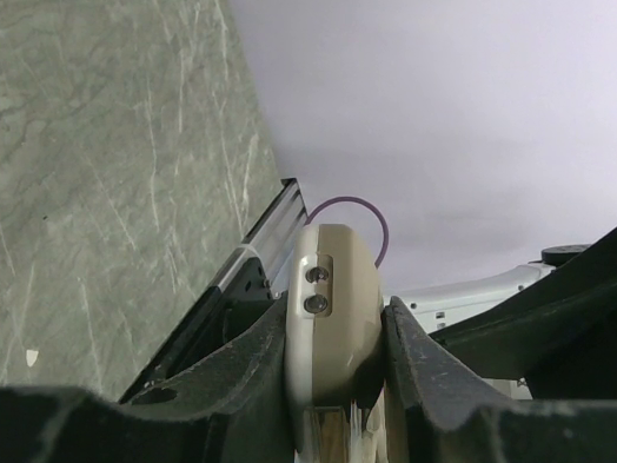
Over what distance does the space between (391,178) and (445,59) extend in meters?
0.173

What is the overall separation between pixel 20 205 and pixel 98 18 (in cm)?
16.6

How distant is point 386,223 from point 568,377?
21.41 inches

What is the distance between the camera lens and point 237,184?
1.925 feet

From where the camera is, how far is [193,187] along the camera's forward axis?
1.642 feet

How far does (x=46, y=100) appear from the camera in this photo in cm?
35.1

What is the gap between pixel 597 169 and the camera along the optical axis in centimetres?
62.6

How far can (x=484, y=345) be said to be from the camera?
18.9cm

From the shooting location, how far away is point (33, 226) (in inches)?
13.03

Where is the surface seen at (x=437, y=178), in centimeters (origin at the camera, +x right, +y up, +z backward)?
(17.8, 7.3, -68.4)

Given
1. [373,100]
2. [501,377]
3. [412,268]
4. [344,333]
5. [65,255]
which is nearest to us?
[344,333]

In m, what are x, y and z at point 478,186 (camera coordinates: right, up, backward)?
(0.233, 0.061, -0.674)

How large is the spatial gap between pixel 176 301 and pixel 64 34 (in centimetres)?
21.9

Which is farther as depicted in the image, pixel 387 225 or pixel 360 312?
pixel 387 225

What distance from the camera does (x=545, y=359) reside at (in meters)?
0.204

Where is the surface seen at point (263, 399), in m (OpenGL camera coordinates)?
(-0.007, -0.028, -0.084)

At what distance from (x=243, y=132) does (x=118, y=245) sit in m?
0.259

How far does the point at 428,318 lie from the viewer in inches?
17.71

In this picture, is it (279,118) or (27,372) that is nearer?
(27,372)

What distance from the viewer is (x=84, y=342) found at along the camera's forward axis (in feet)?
1.172

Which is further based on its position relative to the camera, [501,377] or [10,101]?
[10,101]

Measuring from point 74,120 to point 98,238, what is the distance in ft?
0.271

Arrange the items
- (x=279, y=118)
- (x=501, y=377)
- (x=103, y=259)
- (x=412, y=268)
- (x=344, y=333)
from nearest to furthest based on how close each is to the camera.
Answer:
(x=344, y=333)
(x=501, y=377)
(x=103, y=259)
(x=279, y=118)
(x=412, y=268)
